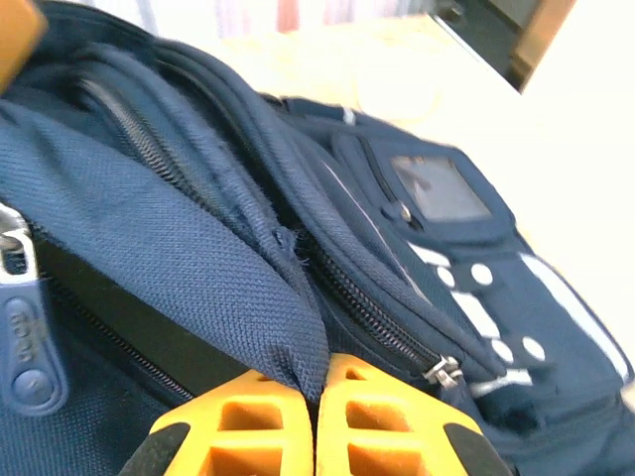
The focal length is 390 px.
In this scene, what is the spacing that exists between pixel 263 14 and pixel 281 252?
669 millimetres

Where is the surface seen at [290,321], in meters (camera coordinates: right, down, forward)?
(-0.006, 0.017, 0.077)

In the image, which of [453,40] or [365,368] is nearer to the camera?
[365,368]

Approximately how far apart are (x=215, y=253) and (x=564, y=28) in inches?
26.08

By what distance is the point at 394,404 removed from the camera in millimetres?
71

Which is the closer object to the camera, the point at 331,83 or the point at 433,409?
the point at 433,409

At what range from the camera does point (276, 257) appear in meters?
0.089

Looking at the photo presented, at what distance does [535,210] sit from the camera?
1.443ft

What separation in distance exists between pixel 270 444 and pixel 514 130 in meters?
0.567

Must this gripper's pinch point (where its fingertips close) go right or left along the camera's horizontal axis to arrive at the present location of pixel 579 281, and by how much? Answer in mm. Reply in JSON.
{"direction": "right", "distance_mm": 263}

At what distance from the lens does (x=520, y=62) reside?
2.034 ft

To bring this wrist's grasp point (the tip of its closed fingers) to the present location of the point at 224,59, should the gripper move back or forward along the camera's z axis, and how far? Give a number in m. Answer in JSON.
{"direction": "forward", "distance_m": 0.471}

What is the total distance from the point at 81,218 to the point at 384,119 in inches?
18.74

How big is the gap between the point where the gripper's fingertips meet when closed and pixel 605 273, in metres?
0.424

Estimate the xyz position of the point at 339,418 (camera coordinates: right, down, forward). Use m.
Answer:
(0.003, 0.030, 0.065)

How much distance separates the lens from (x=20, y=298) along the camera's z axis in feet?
0.276

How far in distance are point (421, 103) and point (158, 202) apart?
0.521 metres

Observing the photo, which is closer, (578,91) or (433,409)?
(433,409)

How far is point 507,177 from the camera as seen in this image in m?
0.469

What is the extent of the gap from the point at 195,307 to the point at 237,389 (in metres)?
0.018

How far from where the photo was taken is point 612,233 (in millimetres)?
430

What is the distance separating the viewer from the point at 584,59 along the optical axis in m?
0.536

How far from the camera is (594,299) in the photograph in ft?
1.237

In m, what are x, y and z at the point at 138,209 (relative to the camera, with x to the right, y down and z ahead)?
(-0.038, -0.006, 0.081)

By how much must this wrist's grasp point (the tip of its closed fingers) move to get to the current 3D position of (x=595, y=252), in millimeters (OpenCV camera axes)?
(296, -19, 319)
